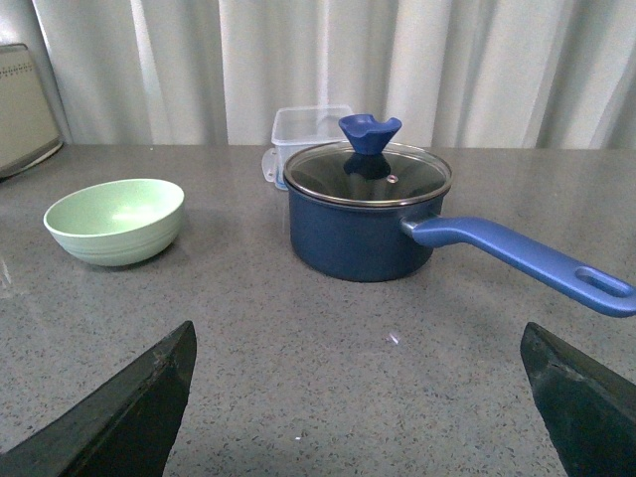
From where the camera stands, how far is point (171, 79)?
715 mm

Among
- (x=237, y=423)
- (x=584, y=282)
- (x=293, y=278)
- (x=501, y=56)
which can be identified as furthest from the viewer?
(x=501, y=56)

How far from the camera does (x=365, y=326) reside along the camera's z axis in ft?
1.119

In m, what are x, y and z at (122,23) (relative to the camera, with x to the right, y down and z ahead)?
(-0.338, -0.380, 0.676)

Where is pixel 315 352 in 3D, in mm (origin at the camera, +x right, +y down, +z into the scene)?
(-2, 87, 315)

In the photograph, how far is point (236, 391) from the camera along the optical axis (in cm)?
28.3

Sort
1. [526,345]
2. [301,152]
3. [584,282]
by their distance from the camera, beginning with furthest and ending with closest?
[301,152]
[584,282]
[526,345]

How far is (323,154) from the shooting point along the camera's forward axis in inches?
17.41

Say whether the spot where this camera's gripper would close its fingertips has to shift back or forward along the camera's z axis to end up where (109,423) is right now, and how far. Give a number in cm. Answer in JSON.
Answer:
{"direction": "back", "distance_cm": 3.5}

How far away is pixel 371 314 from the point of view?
0.354 m

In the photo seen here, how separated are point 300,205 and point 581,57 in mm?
672

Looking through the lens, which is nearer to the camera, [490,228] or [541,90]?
[490,228]

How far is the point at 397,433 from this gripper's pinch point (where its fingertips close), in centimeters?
19.0

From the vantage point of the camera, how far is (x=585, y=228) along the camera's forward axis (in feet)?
1.632

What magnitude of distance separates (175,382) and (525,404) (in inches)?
10.62

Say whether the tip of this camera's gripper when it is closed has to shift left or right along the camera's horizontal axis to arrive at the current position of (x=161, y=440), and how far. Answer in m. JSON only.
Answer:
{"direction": "left", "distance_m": 0.041}

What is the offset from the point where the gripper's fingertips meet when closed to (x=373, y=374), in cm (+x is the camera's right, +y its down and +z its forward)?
(3.3, 7.6, 19.6)

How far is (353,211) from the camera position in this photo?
34.8cm

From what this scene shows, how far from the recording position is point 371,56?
704 millimetres

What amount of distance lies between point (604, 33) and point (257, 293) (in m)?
0.755

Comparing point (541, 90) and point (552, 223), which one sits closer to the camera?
point (552, 223)

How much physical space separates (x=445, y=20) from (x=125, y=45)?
55.6 centimetres

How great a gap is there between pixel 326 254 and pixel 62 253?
0.976 feet

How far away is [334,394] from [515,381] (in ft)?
0.443

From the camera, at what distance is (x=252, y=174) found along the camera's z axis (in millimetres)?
646

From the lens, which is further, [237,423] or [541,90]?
[541,90]

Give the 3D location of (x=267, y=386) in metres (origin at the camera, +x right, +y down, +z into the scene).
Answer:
(-0.037, 0.104, 0.288)
